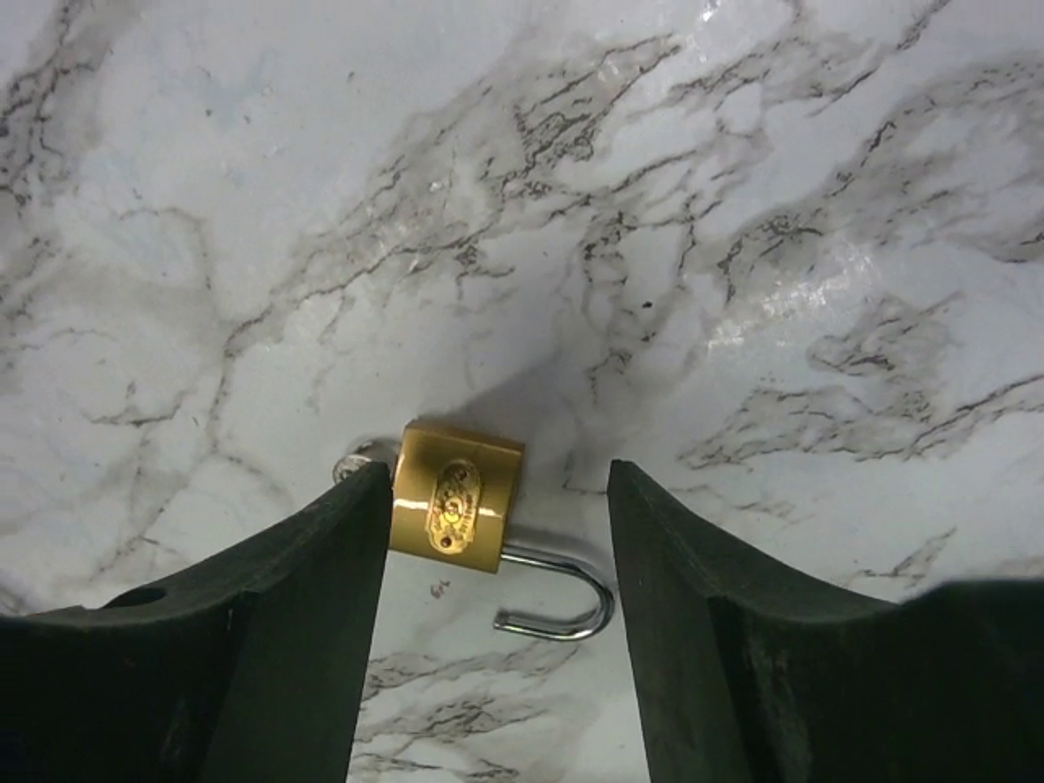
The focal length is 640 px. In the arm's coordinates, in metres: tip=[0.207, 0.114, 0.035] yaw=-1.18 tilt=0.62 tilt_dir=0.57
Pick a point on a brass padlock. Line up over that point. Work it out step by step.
Brass padlock: at (454, 477)
Spot straight below the gripper: (510, 456)
Gap right in the picture ≈ -0.014 m
Gap up in the picture ≈ -0.006 m
Picture right, in the arm's axes = (cos(yaw), sin(yaw)) = (cos(-1.18), sin(-1.18)) = (0.381, -0.925)
Picture up, in the arm's axes = (-sin(yaw), cos(yaw)) = (0.925, 0.381)
Move = gap right × picture right + gap up × picture up = -0.014 × (0.381, -0.925) + (-0.006) × (0.925, 0.381) = (-0.011, 0.011) m
Target = tip + move = (0.207, 0.114) + (-0.011, 0.011) = (0.196, 0.125) m
Distance to move = √((-0.011)² + 0.011²) = 0.016 m
Lined up already (within 0.02 m)? 0.016 < 0.02, so yes
